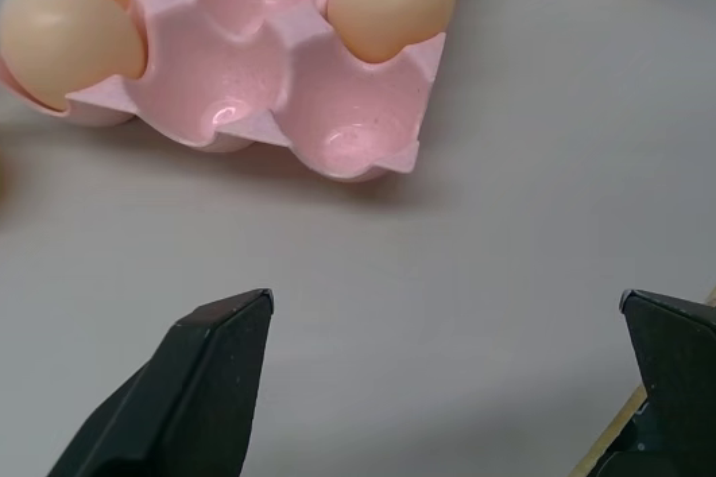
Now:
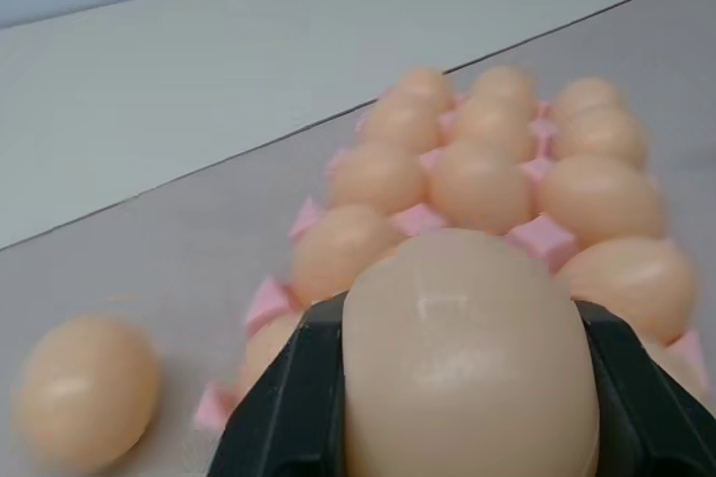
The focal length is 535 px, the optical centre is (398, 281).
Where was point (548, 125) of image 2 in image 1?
out of view
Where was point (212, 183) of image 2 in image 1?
out of view
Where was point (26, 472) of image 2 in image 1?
out of view
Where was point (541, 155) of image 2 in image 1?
out of view
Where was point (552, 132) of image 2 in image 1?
out of view
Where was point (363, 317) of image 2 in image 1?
moved
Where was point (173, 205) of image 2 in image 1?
out of view
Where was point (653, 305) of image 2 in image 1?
out of view
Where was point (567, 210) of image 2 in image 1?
out of view
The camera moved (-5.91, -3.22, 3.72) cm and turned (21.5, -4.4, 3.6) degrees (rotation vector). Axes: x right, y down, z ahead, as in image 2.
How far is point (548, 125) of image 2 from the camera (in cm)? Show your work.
In image 1: out of view, so can't triangulate
Depth ≈ 24.4 cm
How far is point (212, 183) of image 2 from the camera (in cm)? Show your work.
In image 1: out of view, so can't triangulate
Depth ≈ 26.8 cm
